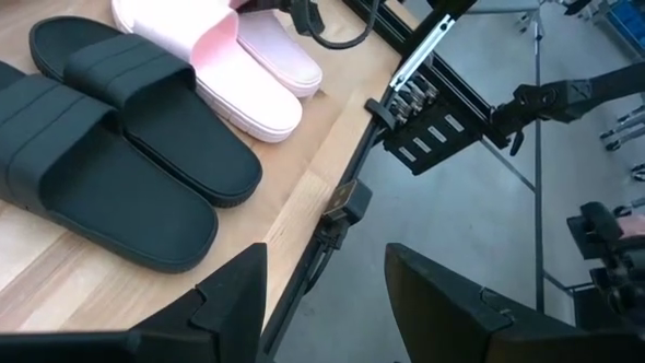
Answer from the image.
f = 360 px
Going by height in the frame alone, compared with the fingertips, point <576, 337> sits lower.
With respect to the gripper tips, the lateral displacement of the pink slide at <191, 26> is 0.118 m left.
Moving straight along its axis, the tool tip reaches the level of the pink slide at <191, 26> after 0.295 m.
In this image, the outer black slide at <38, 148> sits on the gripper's left.
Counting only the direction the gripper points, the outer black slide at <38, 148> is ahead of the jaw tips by 0.137 m.
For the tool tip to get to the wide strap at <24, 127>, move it 0.197 m left, 0.021 m up and 0.144 m forward.
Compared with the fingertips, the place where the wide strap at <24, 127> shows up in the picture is higher.
